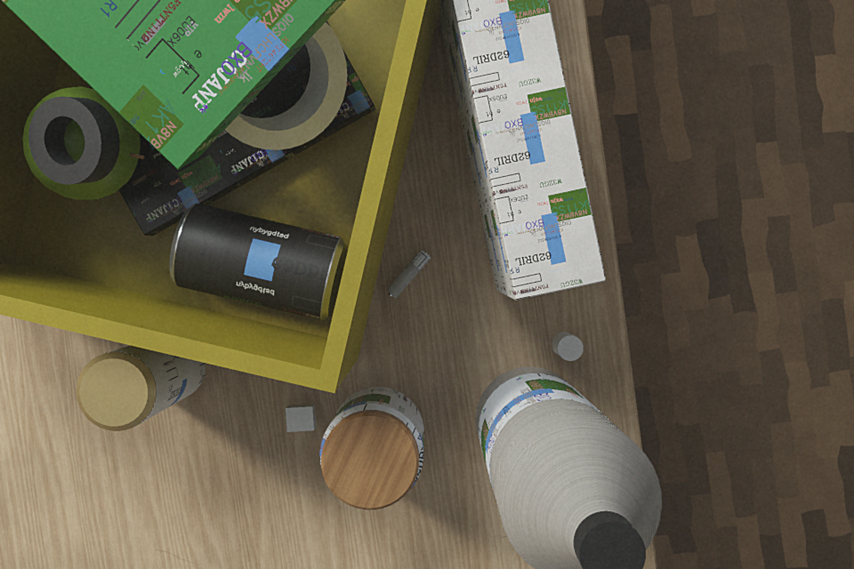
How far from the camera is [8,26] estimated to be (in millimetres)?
591

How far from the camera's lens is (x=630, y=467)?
43.5cm

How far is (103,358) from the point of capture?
1.817 ft

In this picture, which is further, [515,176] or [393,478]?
[393,478]

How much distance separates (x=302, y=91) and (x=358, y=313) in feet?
0.65

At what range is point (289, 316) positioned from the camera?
683 millimetres

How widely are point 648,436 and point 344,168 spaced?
99.0 cm

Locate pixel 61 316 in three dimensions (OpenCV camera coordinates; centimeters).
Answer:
(-22.4, 1.9, 51.6)

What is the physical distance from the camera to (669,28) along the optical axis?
1.46 metres

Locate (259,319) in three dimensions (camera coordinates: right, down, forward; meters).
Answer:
(-0.136, 0.029, 0.683)

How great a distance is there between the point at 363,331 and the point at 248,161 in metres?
0.16

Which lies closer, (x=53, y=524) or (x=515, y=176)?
(x=515, y=176)

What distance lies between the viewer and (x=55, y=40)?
52.7cm

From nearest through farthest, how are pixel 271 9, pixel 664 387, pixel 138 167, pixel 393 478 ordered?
1. pixel 271 9
2. pixel 393 478
3. pixel 138 167
4. pixel 664 387

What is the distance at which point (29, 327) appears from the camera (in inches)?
27.04

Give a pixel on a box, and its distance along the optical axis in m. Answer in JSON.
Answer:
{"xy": [521, 145], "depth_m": 0.528}

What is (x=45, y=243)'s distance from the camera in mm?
681

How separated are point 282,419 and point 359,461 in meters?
0.13
